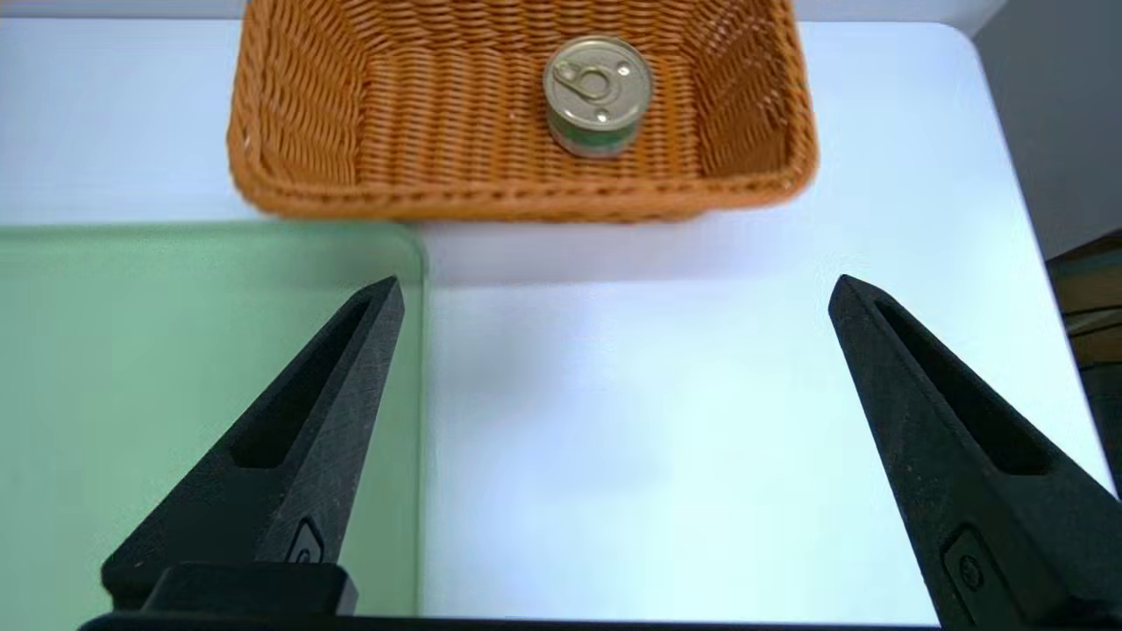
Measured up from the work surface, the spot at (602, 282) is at 0 mm.
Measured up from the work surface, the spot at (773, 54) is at 85 mm.
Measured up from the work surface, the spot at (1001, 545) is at 261 mm.
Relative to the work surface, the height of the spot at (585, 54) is 43 mm.
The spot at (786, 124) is 87 mm above the work surface.
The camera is 331 mm above the work surface.
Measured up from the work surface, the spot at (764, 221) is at 0 mm.
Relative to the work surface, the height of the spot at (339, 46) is 35 mm.
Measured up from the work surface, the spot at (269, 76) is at 80 mm.
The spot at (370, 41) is 21 mm above the work surface.
